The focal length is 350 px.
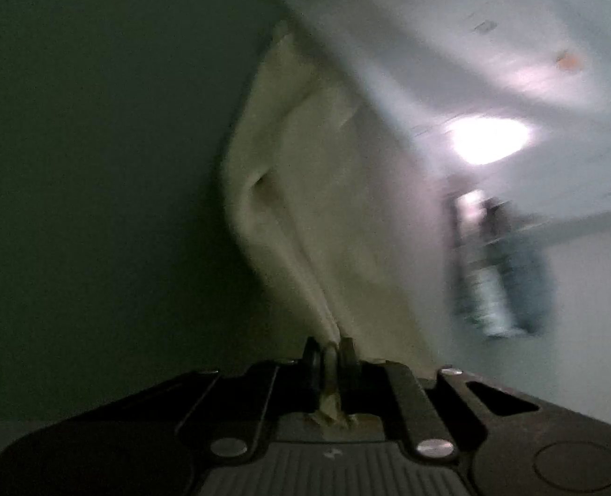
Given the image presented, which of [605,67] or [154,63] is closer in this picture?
[154,63]

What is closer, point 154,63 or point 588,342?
point 154,63

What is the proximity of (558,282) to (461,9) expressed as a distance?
73.9cm

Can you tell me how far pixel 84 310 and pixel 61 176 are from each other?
7.7 centimetres

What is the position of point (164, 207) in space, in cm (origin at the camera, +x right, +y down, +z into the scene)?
(-9.3, -2.7, 21.7)

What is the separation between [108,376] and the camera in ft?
0.512

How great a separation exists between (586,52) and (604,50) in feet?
0.157

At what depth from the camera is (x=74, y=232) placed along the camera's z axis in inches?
6.44

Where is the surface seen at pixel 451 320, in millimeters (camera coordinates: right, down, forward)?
(268, 135, 597)

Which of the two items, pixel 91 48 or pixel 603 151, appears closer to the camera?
pixel 91 48

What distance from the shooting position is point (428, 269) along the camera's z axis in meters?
0.560

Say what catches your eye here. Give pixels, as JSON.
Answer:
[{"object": "long cream garment", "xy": [314, 204]}]

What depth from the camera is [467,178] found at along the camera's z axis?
789mm

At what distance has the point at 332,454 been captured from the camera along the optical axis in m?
0.056

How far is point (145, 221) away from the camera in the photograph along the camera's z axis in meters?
0.204

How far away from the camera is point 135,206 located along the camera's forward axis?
0.200m

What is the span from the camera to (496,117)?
0.687 meters

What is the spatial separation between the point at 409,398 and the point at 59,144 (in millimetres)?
217
